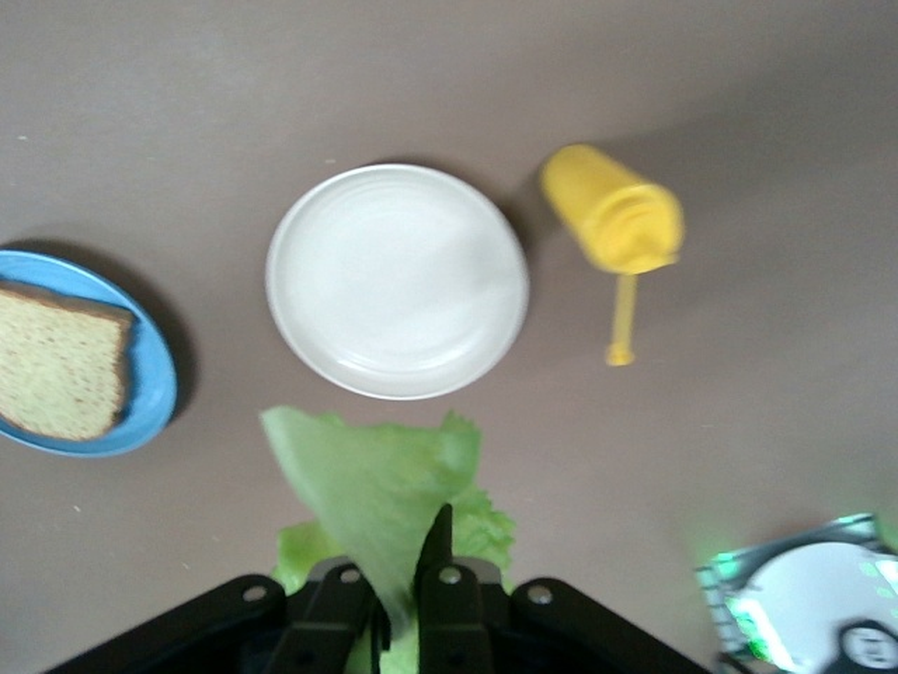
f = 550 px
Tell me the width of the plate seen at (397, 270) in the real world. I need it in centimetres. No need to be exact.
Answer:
approx. 20 cm
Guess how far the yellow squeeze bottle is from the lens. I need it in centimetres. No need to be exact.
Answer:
approx. 27 cm
